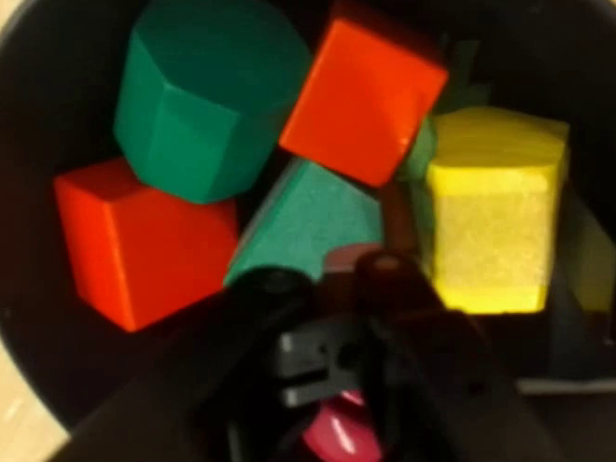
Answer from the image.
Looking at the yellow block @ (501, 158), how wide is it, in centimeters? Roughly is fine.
Around 3 centimeters.
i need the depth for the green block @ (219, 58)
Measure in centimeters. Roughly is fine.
Around 15 centimeters.
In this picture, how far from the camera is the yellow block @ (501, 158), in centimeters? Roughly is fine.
Around 15 centimeters.
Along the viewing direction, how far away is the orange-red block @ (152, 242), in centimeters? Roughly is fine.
Around 17 centimeters.
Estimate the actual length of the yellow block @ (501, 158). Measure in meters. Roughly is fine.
Around 0.05 meters.
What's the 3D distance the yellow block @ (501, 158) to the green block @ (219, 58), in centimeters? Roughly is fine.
Around 6 centimeters.
